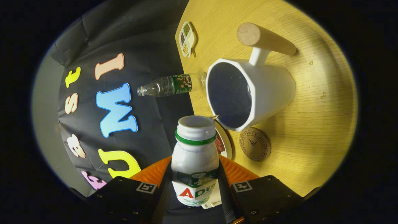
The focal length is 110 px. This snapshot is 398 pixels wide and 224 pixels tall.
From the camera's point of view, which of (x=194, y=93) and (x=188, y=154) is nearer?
(x=188, y=154)

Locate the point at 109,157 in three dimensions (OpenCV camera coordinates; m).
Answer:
(-0.613, 0.363, 0.518)

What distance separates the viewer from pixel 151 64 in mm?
659

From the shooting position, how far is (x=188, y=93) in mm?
688

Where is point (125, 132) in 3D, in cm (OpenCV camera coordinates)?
(-45.6, 14.6, 58.2)

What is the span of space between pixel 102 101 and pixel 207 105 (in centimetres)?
71.8

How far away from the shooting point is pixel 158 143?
0.619 meters

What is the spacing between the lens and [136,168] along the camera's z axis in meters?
0.555

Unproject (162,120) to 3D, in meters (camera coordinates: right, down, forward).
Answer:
(-0.218, 0.060, 0.641)

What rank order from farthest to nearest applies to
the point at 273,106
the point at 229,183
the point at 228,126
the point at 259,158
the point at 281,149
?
the point at 259,158, the point at 281,149, the point at 228,126, the point at 273,106, the point at 229,183

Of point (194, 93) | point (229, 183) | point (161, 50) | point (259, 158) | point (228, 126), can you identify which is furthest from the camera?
point (161, 50)

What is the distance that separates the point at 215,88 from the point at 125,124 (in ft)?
2.176

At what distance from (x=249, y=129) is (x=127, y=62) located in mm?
876

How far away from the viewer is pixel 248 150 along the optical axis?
0.797ft

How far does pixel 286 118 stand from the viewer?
0.140 m

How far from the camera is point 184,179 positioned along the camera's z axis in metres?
0.098

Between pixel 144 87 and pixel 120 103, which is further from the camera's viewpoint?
pixel 120 103

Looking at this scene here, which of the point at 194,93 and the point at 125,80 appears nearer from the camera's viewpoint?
the point at 194,93

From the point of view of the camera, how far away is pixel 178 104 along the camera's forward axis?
26.34 inches

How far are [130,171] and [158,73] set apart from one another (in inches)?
31.01

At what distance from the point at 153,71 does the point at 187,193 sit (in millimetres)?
755

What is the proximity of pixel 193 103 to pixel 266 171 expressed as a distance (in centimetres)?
47.5

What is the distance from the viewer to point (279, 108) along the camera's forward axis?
0.112m
